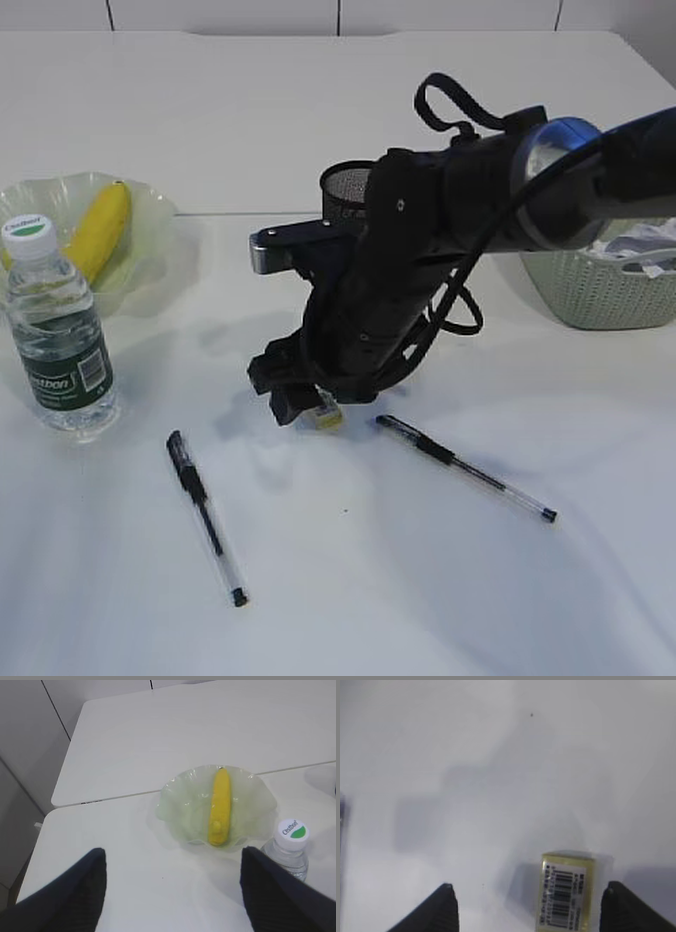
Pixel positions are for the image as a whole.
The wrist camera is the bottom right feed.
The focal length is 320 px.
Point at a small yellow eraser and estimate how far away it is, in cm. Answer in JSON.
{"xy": [564, 891], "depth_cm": 12.3}
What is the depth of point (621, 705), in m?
0.133
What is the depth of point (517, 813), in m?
0.142
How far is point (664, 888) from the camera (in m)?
0.130
